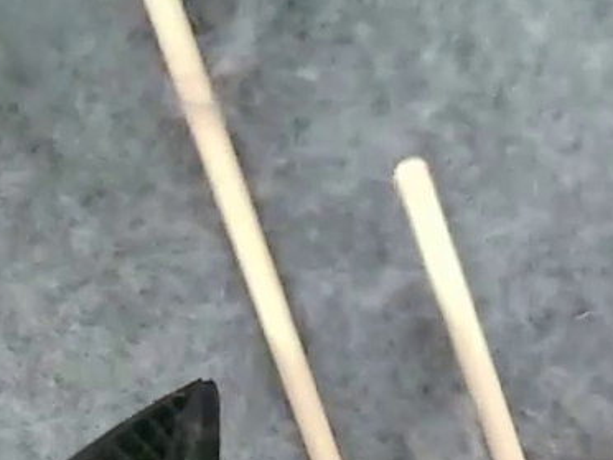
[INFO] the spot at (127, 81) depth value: 13.0 centimeters
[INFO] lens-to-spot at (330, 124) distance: 13.3 centimeters
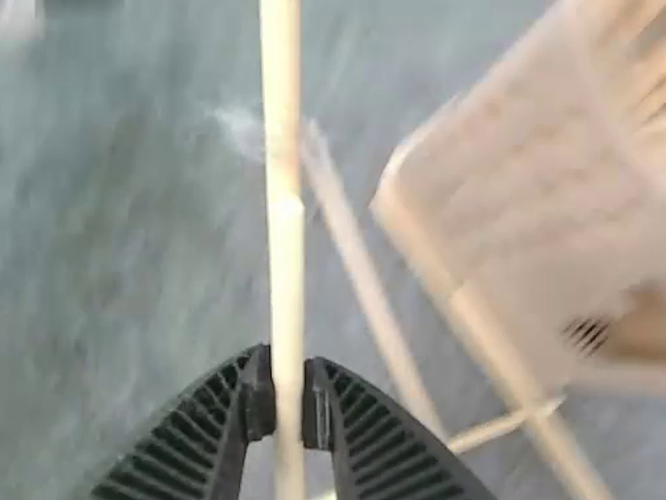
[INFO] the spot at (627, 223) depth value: 16.9 centimeters
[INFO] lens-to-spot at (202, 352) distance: 26.8 centimeters
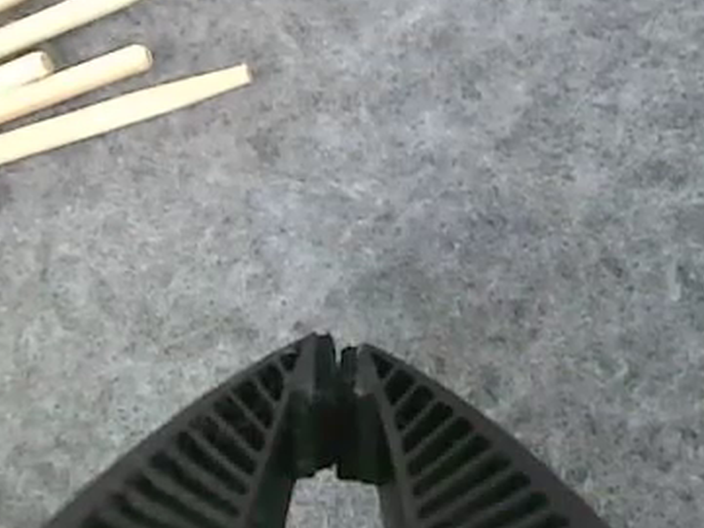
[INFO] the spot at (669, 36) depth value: 16.4 centimeters
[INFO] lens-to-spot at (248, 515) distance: 9.5 centimeters
